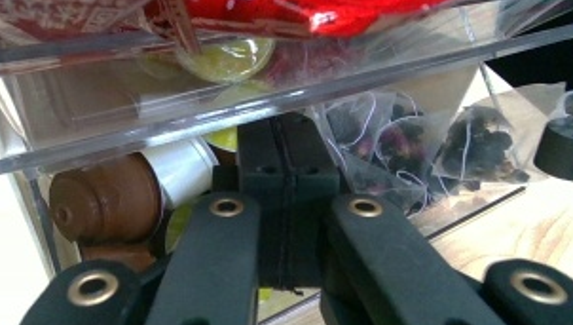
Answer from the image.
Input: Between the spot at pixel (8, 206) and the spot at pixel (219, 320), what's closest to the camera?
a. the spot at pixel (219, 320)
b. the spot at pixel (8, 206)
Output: a
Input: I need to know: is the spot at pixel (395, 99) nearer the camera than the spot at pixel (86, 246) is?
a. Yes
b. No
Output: b
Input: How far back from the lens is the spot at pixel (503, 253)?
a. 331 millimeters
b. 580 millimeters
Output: a
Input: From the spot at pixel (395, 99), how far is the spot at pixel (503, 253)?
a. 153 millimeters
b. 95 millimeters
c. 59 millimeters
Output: a
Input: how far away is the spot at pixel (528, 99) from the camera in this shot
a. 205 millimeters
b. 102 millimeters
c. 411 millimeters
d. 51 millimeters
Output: a
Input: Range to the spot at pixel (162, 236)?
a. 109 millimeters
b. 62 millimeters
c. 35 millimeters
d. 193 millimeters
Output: d
